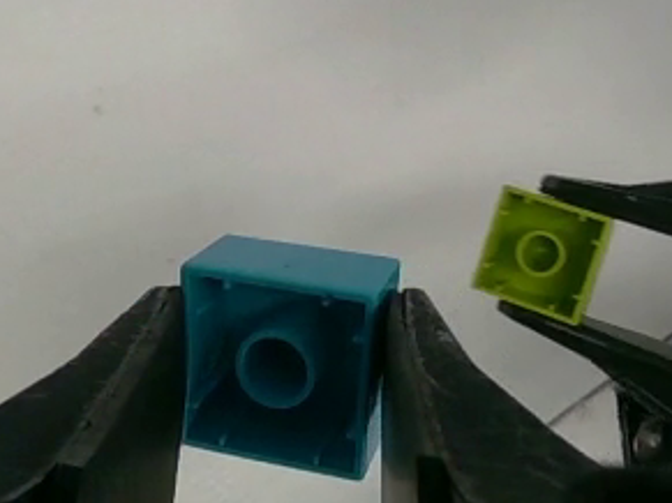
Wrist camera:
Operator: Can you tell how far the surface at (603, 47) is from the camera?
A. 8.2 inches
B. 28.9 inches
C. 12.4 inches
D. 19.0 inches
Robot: D. 19.0 inches
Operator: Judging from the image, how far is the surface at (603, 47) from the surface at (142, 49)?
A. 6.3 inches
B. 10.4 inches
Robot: B. 10.4 inches
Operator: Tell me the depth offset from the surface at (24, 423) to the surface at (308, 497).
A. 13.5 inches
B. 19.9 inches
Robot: A. 13.5 inches
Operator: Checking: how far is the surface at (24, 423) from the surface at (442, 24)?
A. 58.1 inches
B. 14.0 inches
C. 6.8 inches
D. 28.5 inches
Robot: B. 14.0 inches
